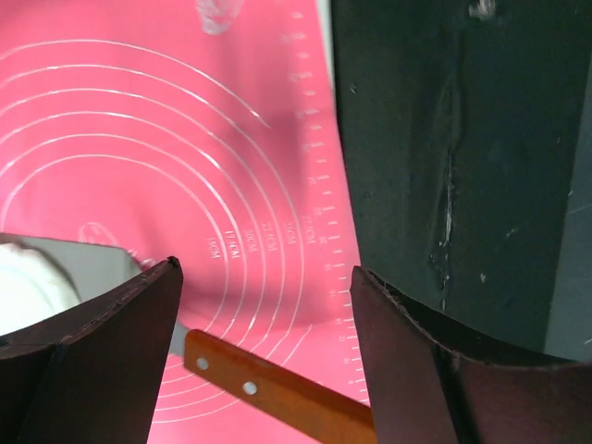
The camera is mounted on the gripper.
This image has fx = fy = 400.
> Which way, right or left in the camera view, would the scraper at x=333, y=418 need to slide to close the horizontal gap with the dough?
left
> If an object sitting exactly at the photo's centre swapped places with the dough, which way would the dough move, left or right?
right
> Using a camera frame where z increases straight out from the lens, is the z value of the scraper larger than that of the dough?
no
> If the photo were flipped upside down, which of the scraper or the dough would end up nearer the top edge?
the scraper
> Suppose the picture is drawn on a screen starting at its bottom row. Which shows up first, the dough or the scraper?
the scraper
